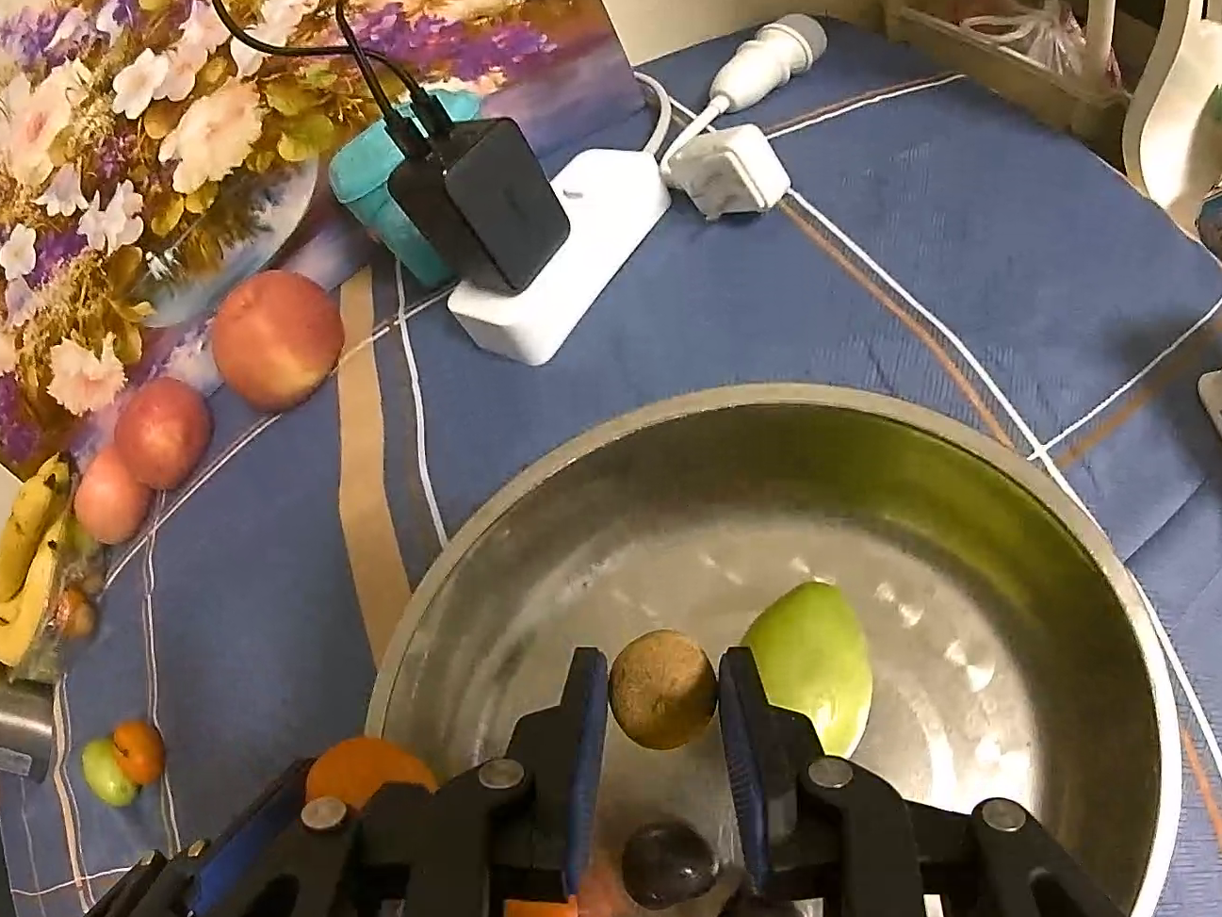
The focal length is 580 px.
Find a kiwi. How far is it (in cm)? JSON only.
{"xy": [660, 679], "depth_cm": 12.0}
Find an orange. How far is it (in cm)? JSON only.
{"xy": [352, 768], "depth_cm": 11.6}
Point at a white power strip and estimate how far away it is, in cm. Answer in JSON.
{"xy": [613, 194], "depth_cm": 23.3}
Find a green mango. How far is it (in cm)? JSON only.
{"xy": [807, 645], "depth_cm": 13.4}
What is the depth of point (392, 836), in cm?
6.8
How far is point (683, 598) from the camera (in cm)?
18.2
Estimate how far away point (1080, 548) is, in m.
0.12
